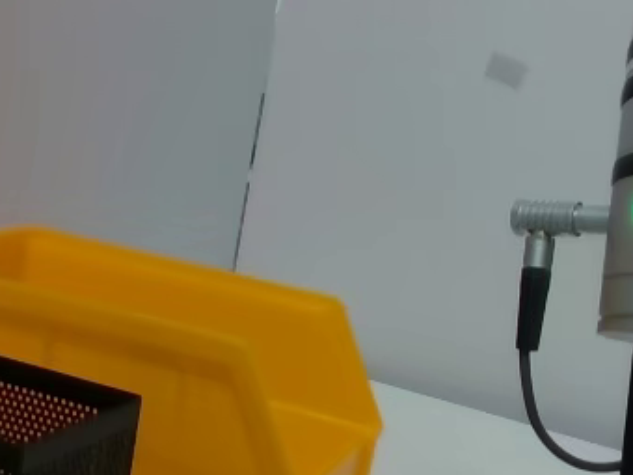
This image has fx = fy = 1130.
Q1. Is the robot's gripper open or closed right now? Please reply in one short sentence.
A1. I can't tell, because the gripper's fingers aren't clearly visible.

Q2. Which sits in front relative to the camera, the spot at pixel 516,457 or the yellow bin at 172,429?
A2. the yellow bin at 172,429

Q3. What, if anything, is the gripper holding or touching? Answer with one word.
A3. Unclear

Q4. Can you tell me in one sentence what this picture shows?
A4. A yellow-orange plastic bin and a black mesh container are on the left, with a grey cylindrical device and a plugged-in black cable on the right, against a pale grey background.

